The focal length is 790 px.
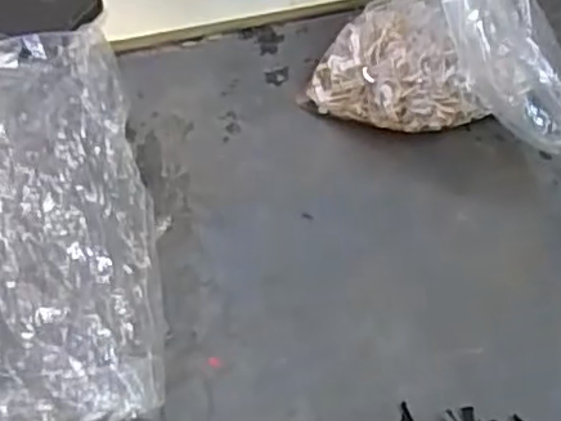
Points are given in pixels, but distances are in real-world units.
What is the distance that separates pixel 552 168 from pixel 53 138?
327 millimetres

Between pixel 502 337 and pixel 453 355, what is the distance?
0.108ft

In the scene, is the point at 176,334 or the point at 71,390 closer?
the point at 71,390

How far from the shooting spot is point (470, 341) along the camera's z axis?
460mm

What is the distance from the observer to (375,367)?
0.46 metres

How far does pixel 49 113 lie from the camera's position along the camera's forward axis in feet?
1.69

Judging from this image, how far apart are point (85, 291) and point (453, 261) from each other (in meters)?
0.22

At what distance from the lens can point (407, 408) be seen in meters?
0.43

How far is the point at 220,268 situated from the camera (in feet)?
1.66

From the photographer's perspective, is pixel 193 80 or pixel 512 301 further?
pixel 193 80

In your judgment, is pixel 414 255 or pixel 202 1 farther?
pixel 202 1

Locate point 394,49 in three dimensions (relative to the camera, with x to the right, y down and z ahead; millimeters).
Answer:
(77, -107, 525)

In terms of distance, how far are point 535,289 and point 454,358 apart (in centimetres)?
7.3

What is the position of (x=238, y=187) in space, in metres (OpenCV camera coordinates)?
(-0.027, -0.015, 0.548)

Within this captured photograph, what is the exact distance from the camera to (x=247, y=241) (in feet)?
1.71

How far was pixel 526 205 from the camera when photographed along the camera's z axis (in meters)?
0.52

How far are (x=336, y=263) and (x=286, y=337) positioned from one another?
0.06m

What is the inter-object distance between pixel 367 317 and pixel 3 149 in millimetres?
232

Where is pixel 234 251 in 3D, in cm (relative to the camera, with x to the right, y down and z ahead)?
(-2.8, 2.7, 51.5)

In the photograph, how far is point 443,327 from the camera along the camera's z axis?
0.47 meters

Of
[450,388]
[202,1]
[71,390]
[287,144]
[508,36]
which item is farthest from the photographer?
[202,1]

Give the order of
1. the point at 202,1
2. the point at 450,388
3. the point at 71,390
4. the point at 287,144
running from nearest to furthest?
the point at 71,390, the point at 450,388, the point at 287,144, the point at 202,1

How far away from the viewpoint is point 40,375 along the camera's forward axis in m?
0.40
